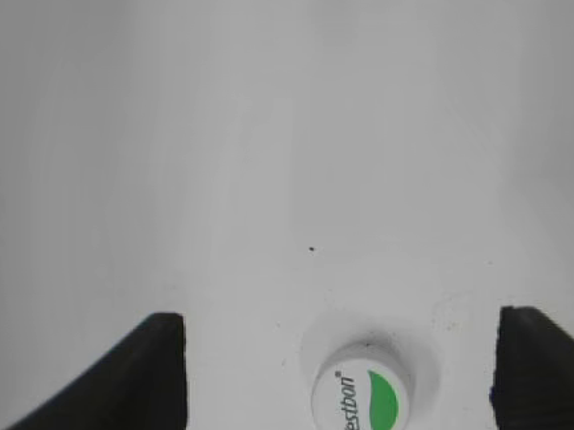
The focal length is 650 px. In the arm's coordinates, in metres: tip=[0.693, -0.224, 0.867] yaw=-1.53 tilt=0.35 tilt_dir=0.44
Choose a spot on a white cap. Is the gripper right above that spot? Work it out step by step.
White cap: pixel (362, 400)
Spot straight below the gripper: (374, 275)
Offset right in the image ≈ -0.004 m
Offset up in the image ≈ -0.038 m
Image right, in the arm's axes = (cos(yaw), sin(yaw)) = (cos(-1.53), sin(-1.53)) = (0.041, -0.999)
Image up, in the arm's axes = (-sin(yaw), cos(yaw)) = (0.999, 0.041)
Move = offset right * image right + offset up * image up = -0.004 * (0.041, -0.999) + (-0.038) * (0.999, 0.041) = (-0.038, 0.002) m
Target = tip + move = (0.693, -0.224) + (-0.038, 0.002) = (0.655, -0.222) m
Length of the move = sqrt((-0.038)^2 + 0.002^2) = 0.038 m
Lined up (within 0.02 m)? 0.038 >= 0.02, so no
